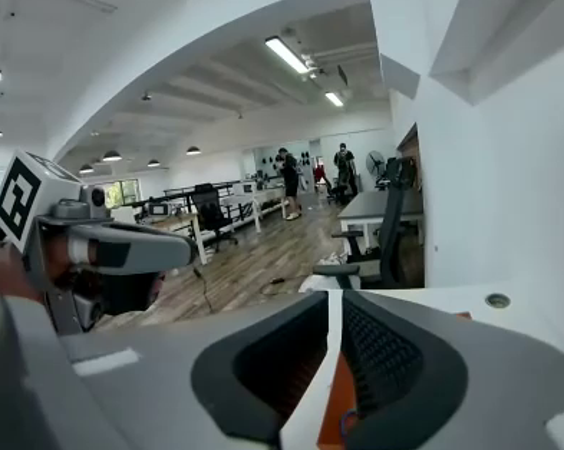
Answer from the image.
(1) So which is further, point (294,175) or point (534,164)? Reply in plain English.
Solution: Point (294,175) is further.
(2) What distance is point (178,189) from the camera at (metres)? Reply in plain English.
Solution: Estimated at 5.35 m.
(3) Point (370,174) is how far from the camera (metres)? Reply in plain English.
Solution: I'd say 4.54 m.
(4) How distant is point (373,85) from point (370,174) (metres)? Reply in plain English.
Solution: approx 2.15 m
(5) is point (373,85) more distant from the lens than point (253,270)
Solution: yep
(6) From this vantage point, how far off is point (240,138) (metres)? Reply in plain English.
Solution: Somewhere near 5.00 m.
